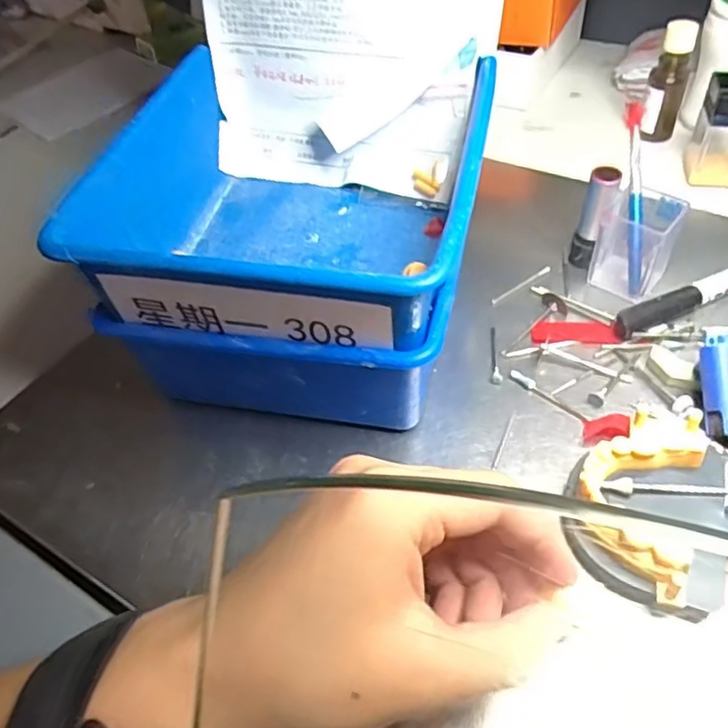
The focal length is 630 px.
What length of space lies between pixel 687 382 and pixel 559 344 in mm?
63

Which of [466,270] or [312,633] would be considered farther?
[466,270]

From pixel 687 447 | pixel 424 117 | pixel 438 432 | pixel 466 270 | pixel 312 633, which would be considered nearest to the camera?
pixel 312 633

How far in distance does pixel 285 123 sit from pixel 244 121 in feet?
0.08

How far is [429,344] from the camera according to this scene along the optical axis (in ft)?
0.82

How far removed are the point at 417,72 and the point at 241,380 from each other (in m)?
0.18

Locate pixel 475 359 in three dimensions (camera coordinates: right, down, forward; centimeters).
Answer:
(5.8, -0.2, 32.7)

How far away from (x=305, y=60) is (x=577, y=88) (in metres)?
0.28

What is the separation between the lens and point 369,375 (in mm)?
271

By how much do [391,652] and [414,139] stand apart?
25.6 centimetres

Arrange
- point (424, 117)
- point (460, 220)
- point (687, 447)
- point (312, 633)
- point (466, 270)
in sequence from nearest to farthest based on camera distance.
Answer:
point (312, 633), point (460, 220), point (687, 447), point (424, 117), point (466, 270)

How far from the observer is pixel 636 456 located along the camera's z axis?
25.8 centimetres

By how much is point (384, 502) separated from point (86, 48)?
73.4cm

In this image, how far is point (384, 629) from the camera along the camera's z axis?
0.592 ft

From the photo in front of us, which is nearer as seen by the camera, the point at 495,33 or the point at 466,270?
the point at 495,33

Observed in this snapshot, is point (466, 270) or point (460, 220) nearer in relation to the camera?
point (460, 220)

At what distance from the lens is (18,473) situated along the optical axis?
1.027ft

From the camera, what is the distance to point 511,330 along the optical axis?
0.34 meters

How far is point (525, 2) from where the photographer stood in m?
0.46

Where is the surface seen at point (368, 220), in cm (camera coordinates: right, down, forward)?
(0.2, -7.6, 33.3)

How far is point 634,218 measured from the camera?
0.34 metres

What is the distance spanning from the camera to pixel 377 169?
1.127ft

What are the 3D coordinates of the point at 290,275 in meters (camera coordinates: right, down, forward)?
(-0.025, -0.030, 0.215)
